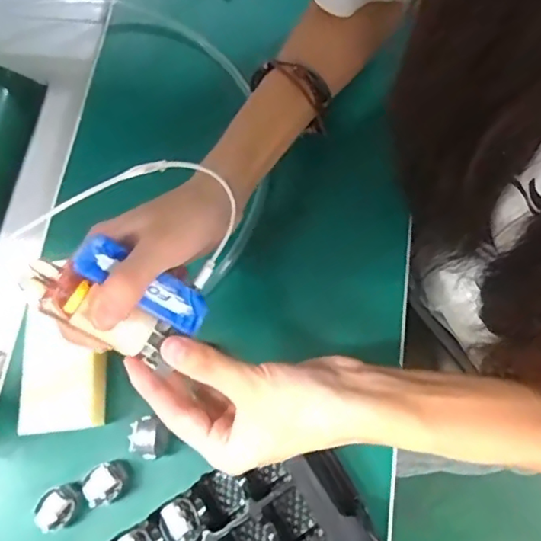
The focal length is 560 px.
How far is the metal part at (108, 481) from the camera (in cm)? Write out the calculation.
Edges: (81, 484), (129, 484)
Physical size ≈ 3.3 cm
Apparent size = 129 - 81 = 48 px
Distance = focal length · physical size / apparent size = 560 · 3.3 / 48 = 38.5 cm
